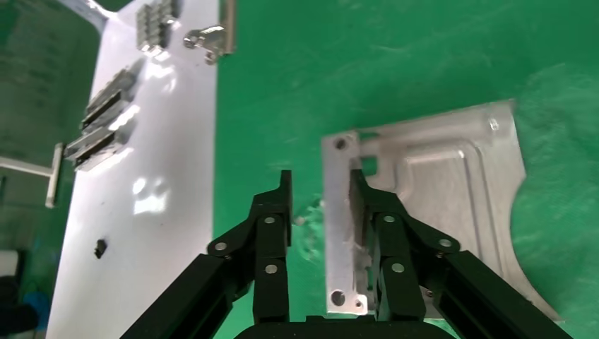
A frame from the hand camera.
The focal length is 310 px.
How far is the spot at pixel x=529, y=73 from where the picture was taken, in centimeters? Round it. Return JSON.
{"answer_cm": 19}

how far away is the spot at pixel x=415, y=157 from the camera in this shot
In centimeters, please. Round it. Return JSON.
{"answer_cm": 20}

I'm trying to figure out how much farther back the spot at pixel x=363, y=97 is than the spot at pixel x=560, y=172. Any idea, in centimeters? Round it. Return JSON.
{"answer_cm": 7}

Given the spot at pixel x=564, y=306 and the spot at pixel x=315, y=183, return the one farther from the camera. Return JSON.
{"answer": "spot at pixel x=315, y=183"}

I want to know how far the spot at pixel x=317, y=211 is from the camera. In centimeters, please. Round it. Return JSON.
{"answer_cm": 23}

